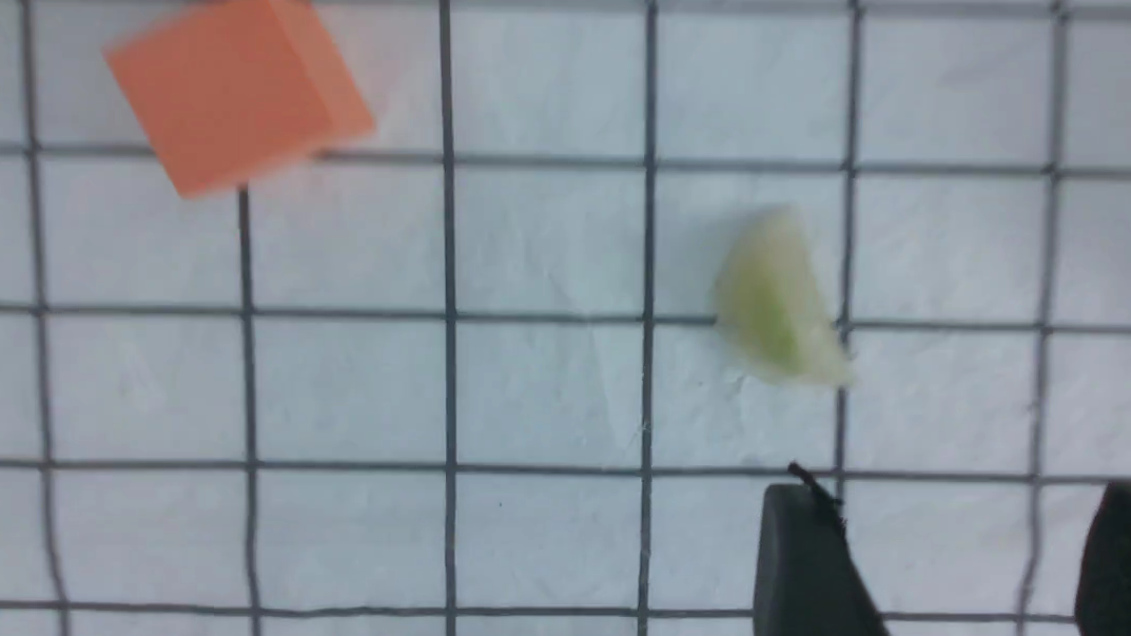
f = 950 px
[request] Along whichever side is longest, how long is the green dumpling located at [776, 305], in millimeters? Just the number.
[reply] 41
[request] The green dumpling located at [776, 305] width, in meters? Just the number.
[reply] 0.027
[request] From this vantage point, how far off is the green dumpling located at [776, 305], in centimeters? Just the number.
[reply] 23.3
